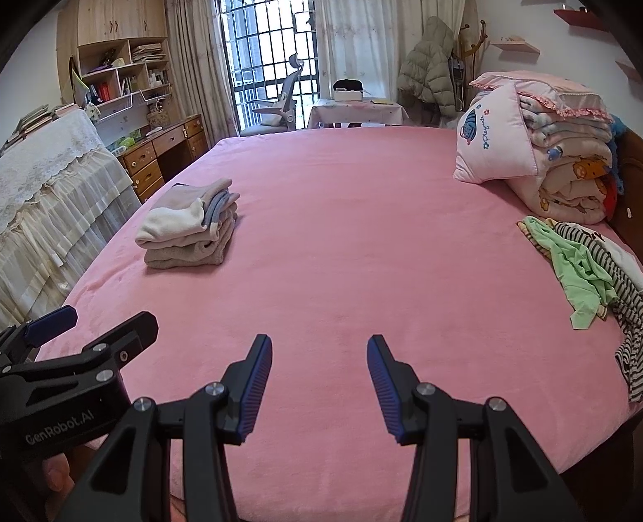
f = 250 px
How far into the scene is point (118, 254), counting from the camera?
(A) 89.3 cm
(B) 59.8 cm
(B) 59.8 cm
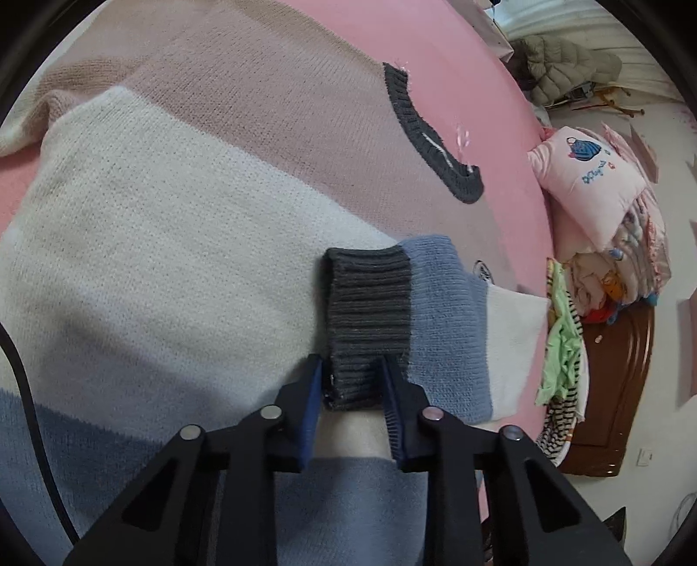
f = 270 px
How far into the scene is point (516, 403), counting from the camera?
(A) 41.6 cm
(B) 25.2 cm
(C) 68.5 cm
(B) 25.2 cm
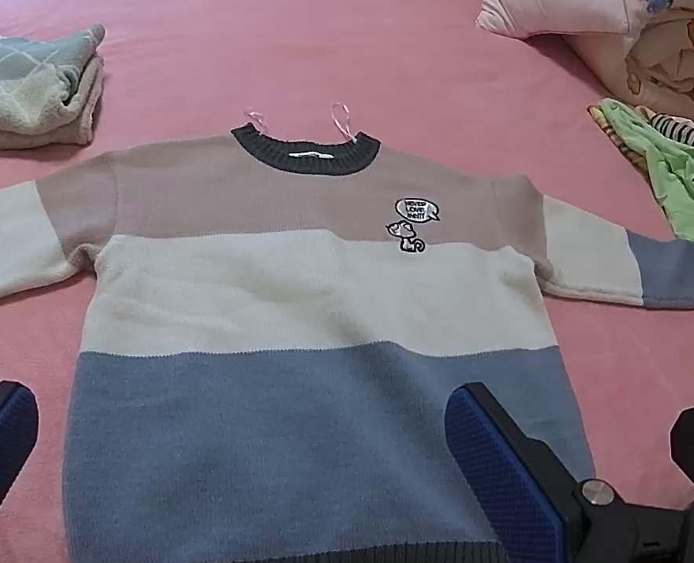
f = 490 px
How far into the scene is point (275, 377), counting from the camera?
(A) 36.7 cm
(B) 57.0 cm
(A) 36.7 cm
